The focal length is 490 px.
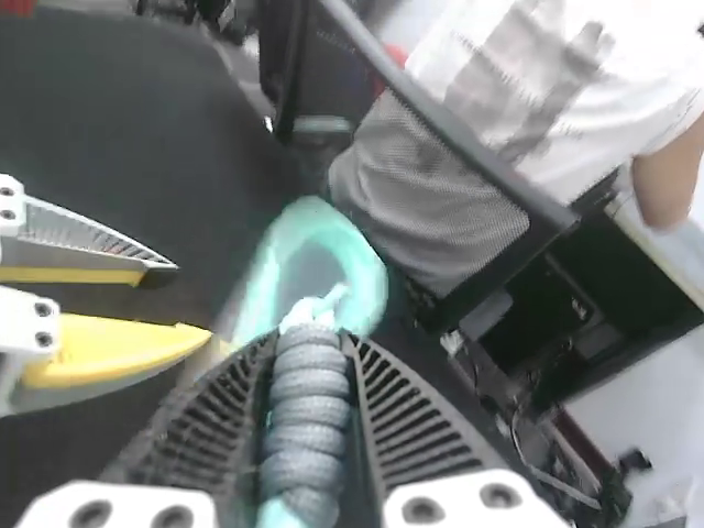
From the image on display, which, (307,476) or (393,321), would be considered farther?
(393,321)

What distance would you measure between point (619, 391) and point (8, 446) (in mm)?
1721

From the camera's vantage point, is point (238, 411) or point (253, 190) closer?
point (238, 411)

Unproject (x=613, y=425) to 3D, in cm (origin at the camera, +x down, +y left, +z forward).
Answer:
(52.7, -82.2, 163.4)

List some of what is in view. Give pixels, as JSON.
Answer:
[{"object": "pouch", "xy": [319, 259]}]

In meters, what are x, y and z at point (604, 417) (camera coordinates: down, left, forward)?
(0.510, -0.805, 1.660)

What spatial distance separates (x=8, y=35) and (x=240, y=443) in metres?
0.57

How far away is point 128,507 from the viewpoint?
0.232 ft

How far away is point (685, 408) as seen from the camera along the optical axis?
1.46 meters

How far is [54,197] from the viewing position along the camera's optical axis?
406 mm

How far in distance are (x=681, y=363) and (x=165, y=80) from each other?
1.57 meters

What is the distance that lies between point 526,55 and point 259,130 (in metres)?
0.33

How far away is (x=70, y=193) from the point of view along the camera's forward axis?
417mm

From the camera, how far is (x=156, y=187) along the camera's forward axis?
1.551ft

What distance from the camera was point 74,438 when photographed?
0.31 meters

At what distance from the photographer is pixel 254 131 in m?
0.61

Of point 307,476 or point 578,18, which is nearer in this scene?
point 307,476

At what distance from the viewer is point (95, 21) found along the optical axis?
571 millimetres
